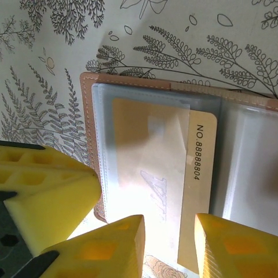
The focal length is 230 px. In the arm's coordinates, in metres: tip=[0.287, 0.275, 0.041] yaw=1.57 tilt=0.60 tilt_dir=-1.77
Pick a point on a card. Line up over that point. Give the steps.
Card: pixel (169, 231)
Where the gripper would land: (188, 206)
Offset right in the image ≈ -0.011 m
Offset up in the image ≈ -0.020 m
Image right, in the arm's axes = (cos(yaw), sin(yaw)) = (cos(1.57), sin(1.57)) = (0.001, 1.000)
Image up, in the arm's axes = (-sin(yaw), cos(yaw)) = (-1.000, 0.001)
Move = offset right · image right + offset up · image up = -0.011 · (0.001, 1.000) + (-0.020) · (-1.000, 0.001) = (0.020, -0.011) m
New position = tip + move = (0.287, 0.275) + (0.020, -0.011) = (0.307, 0.264) m
Distance to move = √(0.020² + (-0.011)²) = 0.023 m
Lined up already (within 0.02 m)? 0.023 ≥ 0.02, so no
